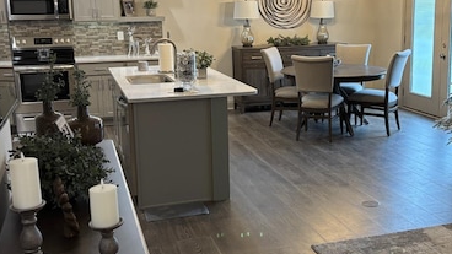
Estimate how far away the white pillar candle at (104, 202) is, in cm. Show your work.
Endpoints: (103, 182), (104, 229)
Actual span ≈ 14.1 cm
Apparent span = sqrt((104 - 103)^2 + (229 - 182)^2) = 47 px
Focal length ≈ 590 px
Depth = focal length * actual span / apparent span = 590 * 14.1 / 47 = 177.0 cm
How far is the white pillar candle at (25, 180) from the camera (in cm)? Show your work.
Endpoints: (22, 156), (27, 210)
Actual span ≈ 16.2 cm
Apparent span = sqrt((27 - 22)^2 + (210 - 156)^2) = 54 px
Depth = focal length * actual span / apparent span = 590 * 16.2 / 54 = 177.0 cm
